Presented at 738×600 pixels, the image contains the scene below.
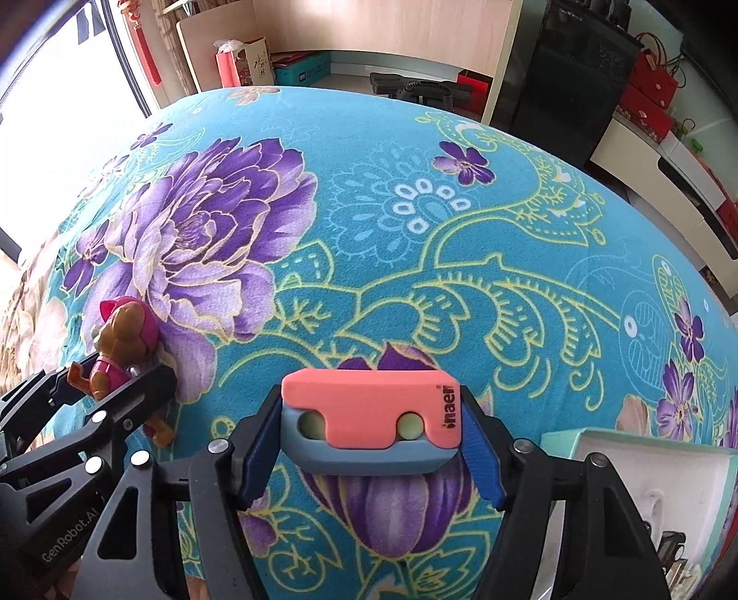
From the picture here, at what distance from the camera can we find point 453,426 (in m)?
0.097

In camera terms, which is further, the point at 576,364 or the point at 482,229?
the point at 482,229

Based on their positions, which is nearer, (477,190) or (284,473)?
(284,473)

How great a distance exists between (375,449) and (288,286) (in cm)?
8.7

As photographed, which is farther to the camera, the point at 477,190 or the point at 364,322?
the point at 477,190

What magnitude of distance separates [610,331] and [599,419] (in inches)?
2.11

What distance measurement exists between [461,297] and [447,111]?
37.40 inches

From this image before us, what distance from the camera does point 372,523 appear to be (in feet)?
0.323

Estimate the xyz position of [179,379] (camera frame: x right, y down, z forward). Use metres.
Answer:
(-0.097, 0.032, 0.119)

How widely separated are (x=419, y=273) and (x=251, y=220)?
0.345 ft

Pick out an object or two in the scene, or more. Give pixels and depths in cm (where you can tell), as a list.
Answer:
- pale open box [646,457]
- pink-and-blue block [371,427]: 9.6 cm

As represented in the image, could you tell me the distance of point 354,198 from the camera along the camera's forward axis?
0.515 feet

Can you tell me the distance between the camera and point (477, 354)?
0.125 metres

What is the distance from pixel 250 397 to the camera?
118 mm

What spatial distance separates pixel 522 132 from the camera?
77.7 cm

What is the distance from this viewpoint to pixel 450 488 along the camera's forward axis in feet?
0.341

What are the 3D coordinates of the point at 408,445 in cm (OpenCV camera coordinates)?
(1.5, 4.6, 9.5)

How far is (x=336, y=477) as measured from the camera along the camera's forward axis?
107 millimetres
